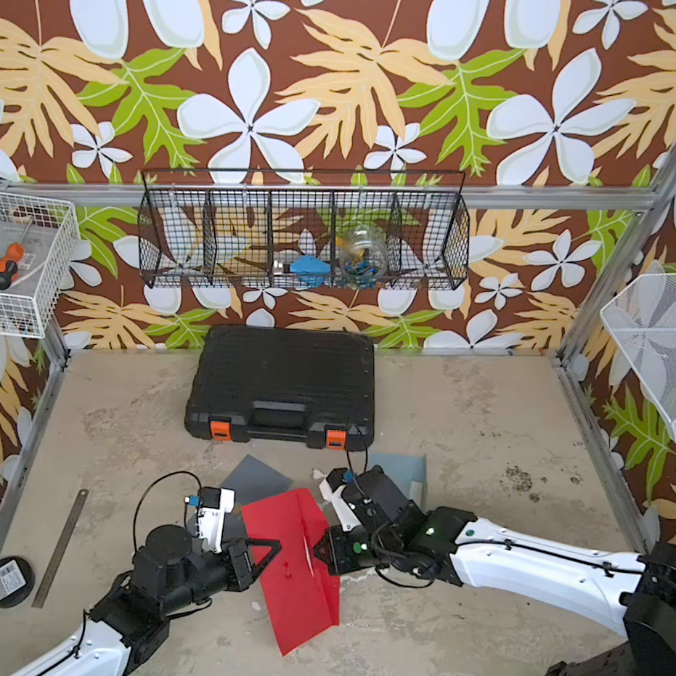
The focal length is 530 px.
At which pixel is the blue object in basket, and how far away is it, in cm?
(311, 271), 95.9 cm
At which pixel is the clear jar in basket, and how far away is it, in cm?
(363, 251), 99.7 cm
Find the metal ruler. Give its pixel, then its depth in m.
(51, 571), 0.911 m
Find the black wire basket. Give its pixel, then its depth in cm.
(239, 228), 98.3 cm
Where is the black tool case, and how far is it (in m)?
(283, 385), 1.061 m
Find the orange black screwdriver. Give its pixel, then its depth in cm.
(6, 271), 80.9 cm
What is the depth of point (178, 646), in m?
0.83
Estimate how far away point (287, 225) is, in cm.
98.2
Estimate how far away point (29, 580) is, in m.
0.88
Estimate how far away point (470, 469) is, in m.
1.04
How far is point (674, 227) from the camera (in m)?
0.94
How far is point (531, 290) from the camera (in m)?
1.14
